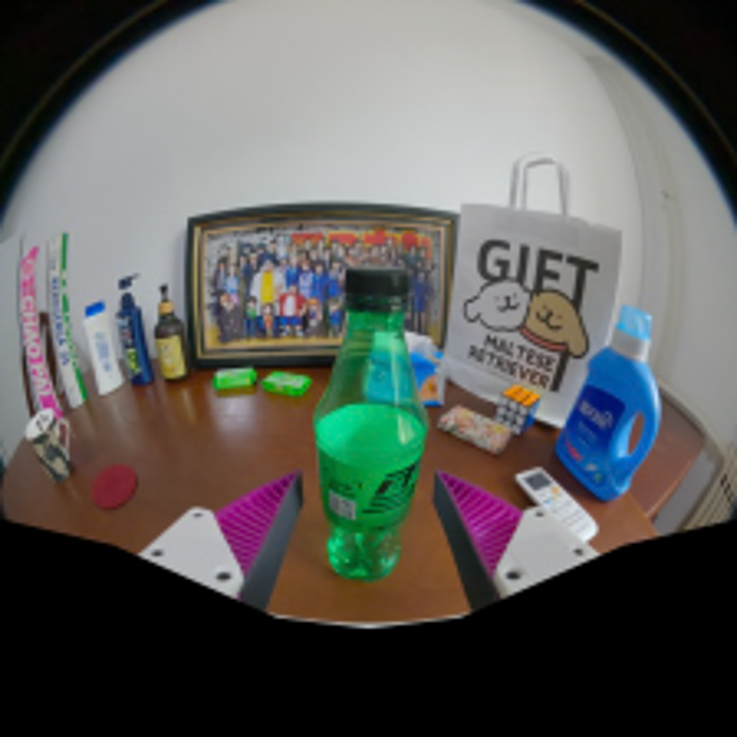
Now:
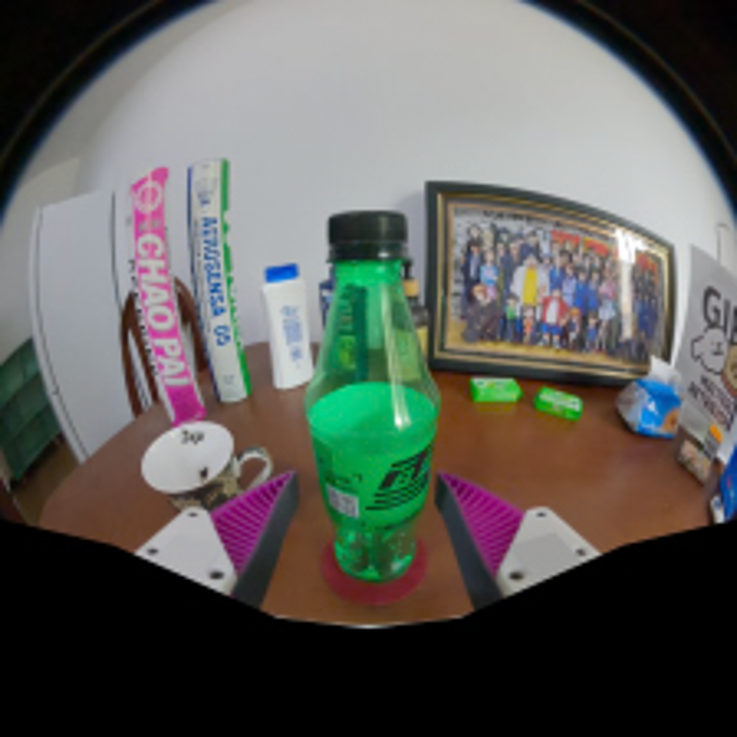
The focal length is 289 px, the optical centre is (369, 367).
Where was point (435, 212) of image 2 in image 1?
[192, 242]
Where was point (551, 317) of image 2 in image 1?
[288, 310]
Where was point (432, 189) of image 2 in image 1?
[191, 223]
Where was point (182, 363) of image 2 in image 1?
[45, 380]
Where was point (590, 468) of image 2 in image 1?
[287, 435]
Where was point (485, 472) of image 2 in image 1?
[191, 437]
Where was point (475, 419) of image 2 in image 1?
[208, 402]
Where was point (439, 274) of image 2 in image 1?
[195, 291]
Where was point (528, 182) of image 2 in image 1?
[280, 194]
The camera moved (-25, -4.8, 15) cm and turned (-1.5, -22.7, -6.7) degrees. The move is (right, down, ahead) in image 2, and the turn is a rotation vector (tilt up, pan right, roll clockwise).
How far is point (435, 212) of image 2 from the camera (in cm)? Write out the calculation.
Same point in image 1: (192, 242)
Lens distortion: too large to triangulate
Depth ≈ 44.4 cm
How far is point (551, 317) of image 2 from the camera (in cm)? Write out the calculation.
Same point in image 1: (288, 310)
Lens distortion: too large to triangulate
Depth ≈ 44.8 cm
